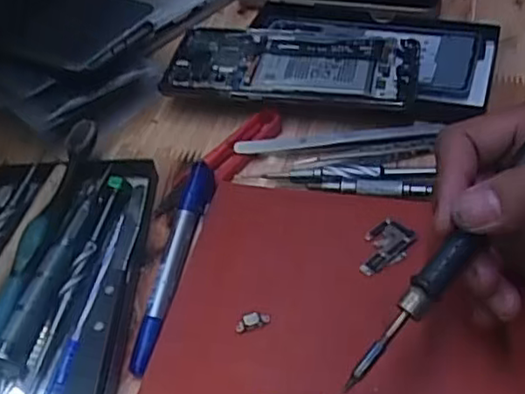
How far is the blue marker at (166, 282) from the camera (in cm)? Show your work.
Opposite edges: (207, 165), (129, 370)
Real size across the line of sight ~ 11.0 cm
Apparent size = sqrt((207 - 129)**2 + (370 - 165)**2) = 219 px
Focal length ~ 650 px
Distance from the camera = focal length * real size / apparent size = 650 * 11.0 / 219 = 32.6 cm
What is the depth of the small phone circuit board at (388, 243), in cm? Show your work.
Opposite edges: (401, 223), (366, 275)
Real size across the line of sight ~ 3.2 cm
Apparent size = sqrt((401 - 366)**2 + (275 - 223)**2) = 63 px
Distance from the camera = focal length * real size / apparent size = 650 * 3.2 / 63 = 33.0 cm
